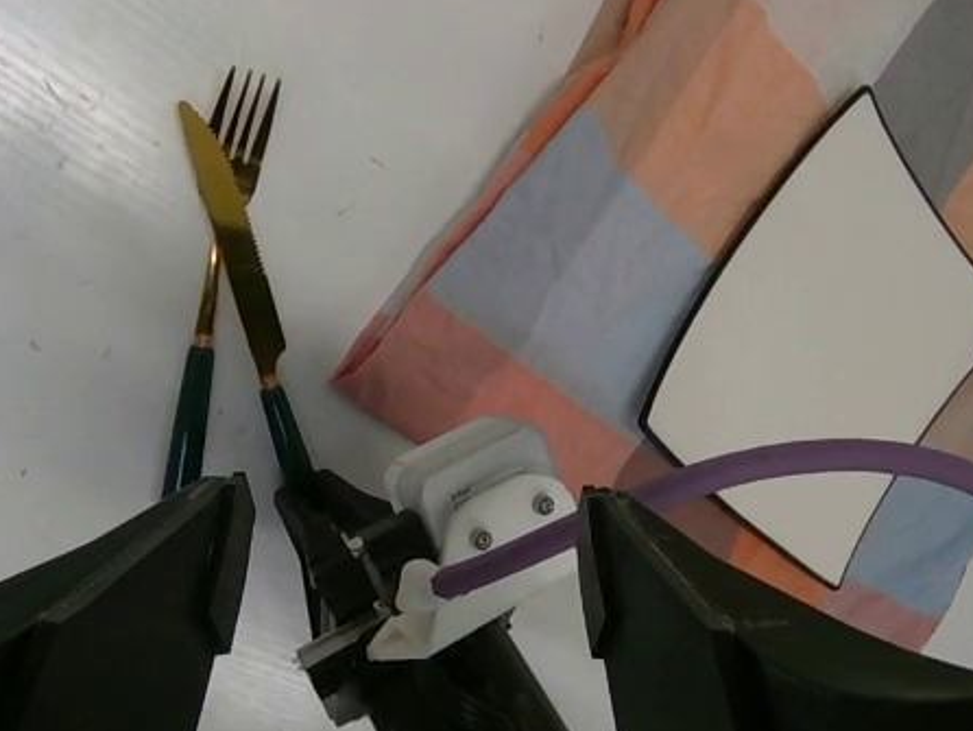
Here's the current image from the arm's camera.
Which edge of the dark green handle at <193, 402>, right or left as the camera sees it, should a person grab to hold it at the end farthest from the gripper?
Left
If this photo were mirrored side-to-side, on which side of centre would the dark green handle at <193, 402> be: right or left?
Right
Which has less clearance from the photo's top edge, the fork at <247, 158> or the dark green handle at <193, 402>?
The fork
